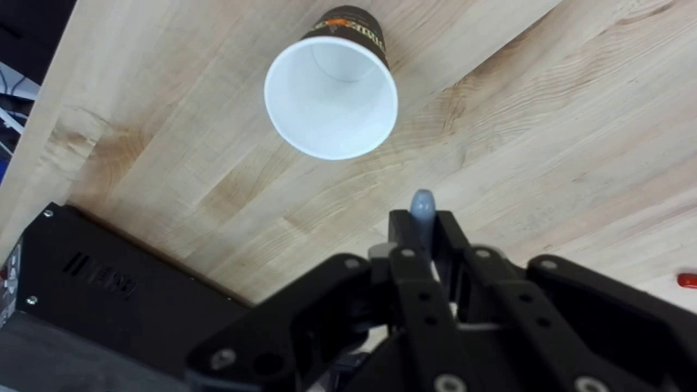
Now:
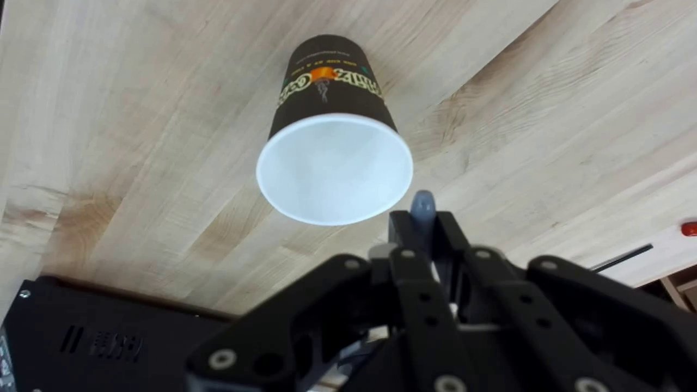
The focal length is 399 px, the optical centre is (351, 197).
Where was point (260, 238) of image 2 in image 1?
[264, 204]
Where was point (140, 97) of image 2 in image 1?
[188, 38]
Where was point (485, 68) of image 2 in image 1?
[486, 62]
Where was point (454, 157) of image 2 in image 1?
[452, 149]
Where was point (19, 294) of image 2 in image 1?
[43, 212]
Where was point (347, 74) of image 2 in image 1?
[358, 26]
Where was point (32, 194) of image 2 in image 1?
[80, 116]
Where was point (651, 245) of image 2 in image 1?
hidden
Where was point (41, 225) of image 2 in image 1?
[79, 150]
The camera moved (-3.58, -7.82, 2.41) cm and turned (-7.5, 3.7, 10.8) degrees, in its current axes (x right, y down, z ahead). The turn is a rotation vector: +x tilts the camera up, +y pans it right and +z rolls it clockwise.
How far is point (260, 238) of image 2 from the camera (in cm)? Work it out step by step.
Match in image 1: (264, 204)
Lens distortion: small
Without the rotation = (264, 204) rotated by (7.5, -3.7, -10.8) degrees = (234, 171)
Shift in y = 171 - 238 = -67 px
Pixels from centre = 171 - 197 = -26 px
Depth = (focal length * move down - pixels from centre * move ahead) / shift = (399 * (-7.82) - (-26) * 2.41) / (-67) = (-3120.18 - (-62.66)) / (-67) = -3057.52 / (-67) = 45.6 cm
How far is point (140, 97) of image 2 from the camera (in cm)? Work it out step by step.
Match in image 1: (188, 38)
Lens distortion: small
Without the rotation = (188, 38) rotated by (7.5, -3.7, -10.8) degrees = (111, 8)
Shift in y = 8 - 97 = -89 px
Pixels from centre = 8 - 197 = -189 px
Depth = (focal length * move down - pixels from centre * move ahead) / shift = (399 * (-7.82) - (-189) * 2.41) / (-89) = (-3120.18 - (-455.49)) / (-89) = -2664.69 / (-89) = 29.9 cm
